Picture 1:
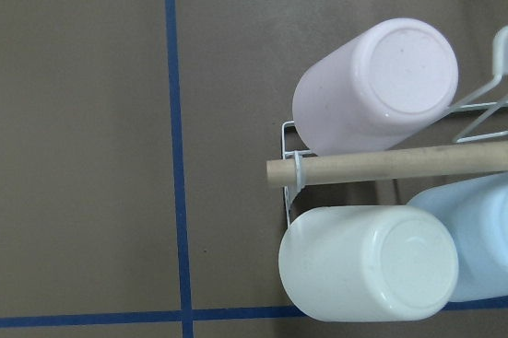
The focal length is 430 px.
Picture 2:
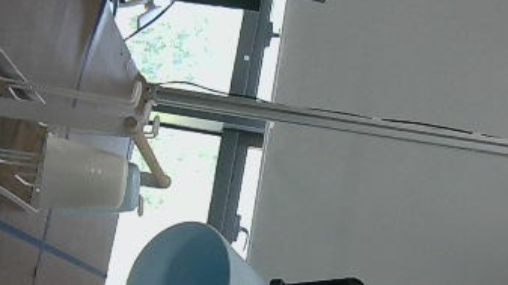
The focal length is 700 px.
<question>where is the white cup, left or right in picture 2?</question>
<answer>left</answer>
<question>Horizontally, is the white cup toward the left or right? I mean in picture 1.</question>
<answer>right</answer>
